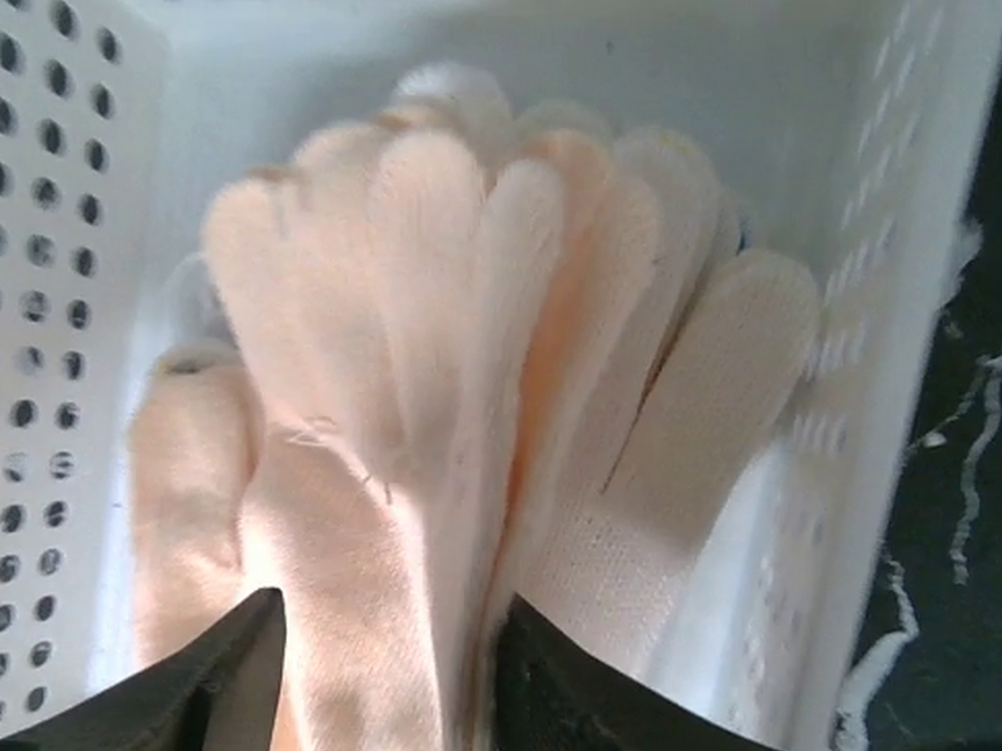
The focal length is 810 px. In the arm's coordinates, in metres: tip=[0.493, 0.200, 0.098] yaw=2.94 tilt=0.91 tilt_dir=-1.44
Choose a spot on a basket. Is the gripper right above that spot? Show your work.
Basket: at (52, 141)
Spot straight below the gripper: (412, 597)
Gap right in the image: about -0.111 m
Gap up in the image: about 0.115 m
Image right, in the arm's axes = (cos(yaw), sin(yaw)) = (cos(2.94), sin(2.94)) = (-0.980, 0.200)
Image up, in the arm's axes = (-sin(yaw), cos(yaw)) = (-0.200, -0.980)
Move = gap right * image right + gap up * image up = -0.111 * (-0.980, 0.200) + 0.115 * (-0.200, -0.980) = (0.086, -0.135) m
Target = tip + move = (0.493, 0.200) + (0.086, -0.135) = (0.579, 0.065) m
Length of the move = sqrt(0.086^2 + (-0.135)^2) = 0.160 m
Lined up (within 0.02 m)? 0.160 >= 0.02, so no
